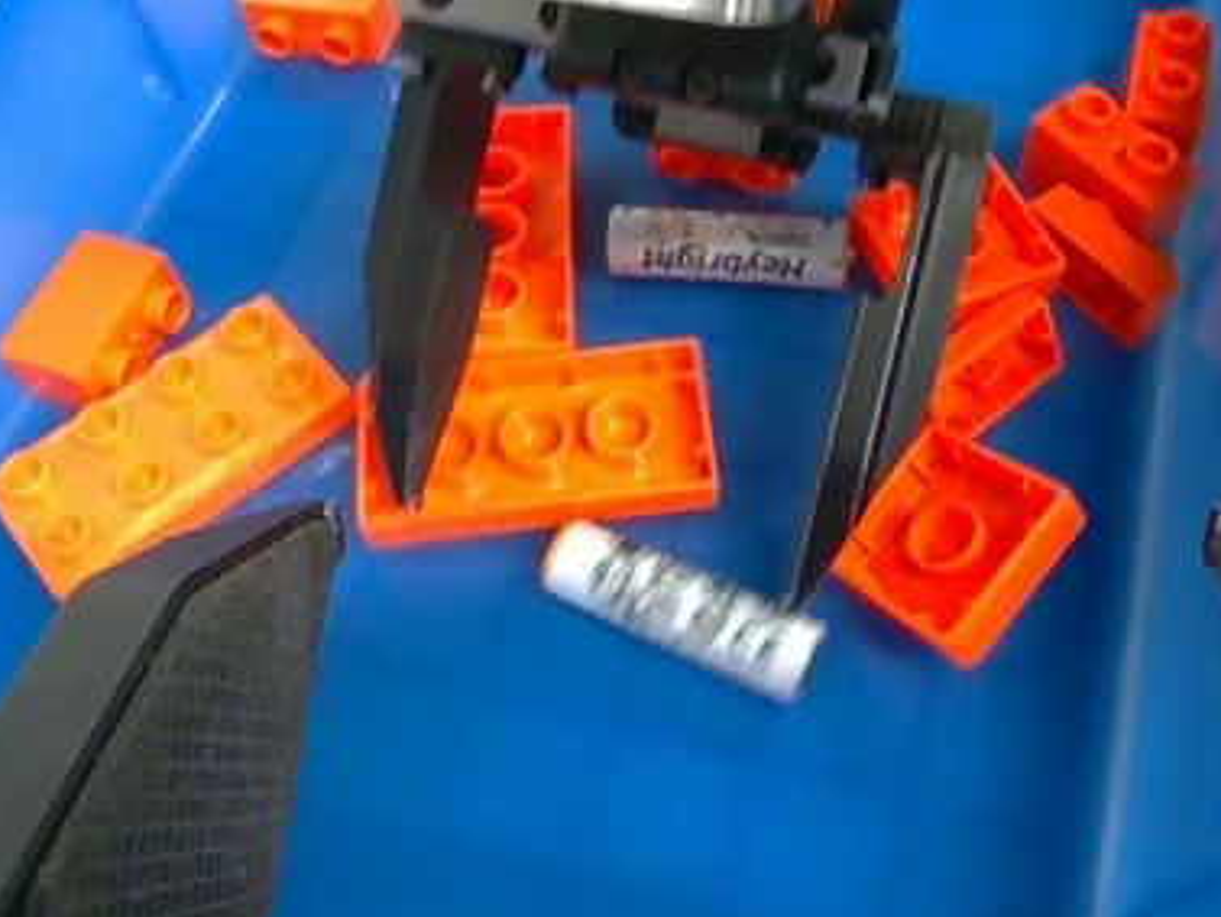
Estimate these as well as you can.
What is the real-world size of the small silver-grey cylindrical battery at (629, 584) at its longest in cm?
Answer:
Approximately 4.5 centimeters
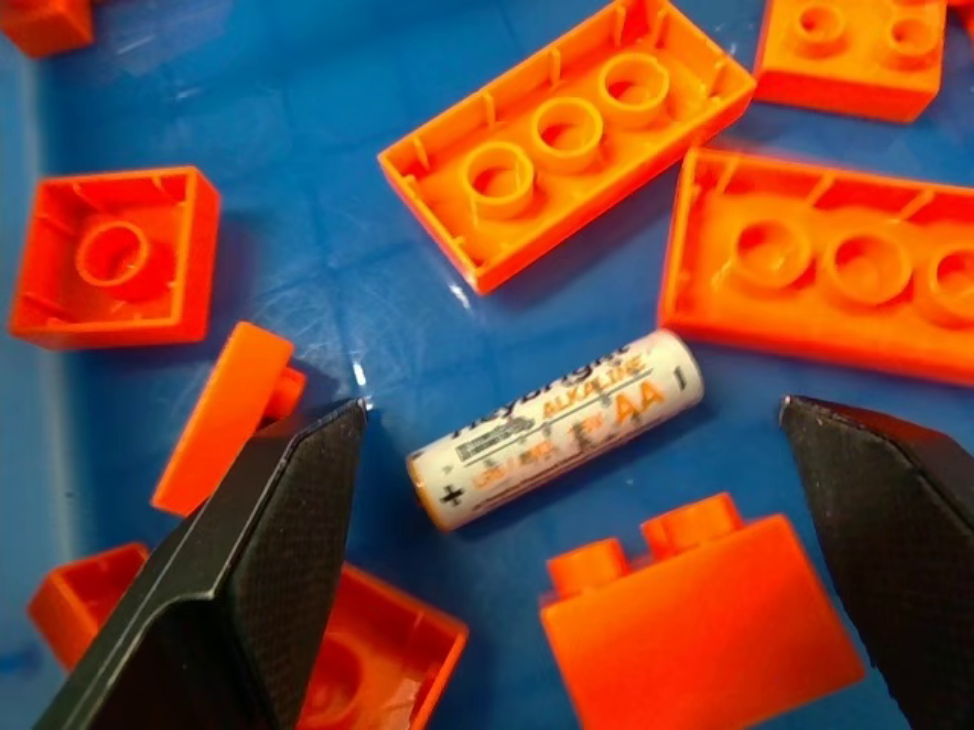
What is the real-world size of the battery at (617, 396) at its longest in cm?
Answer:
Approximately 5.0 centimeters
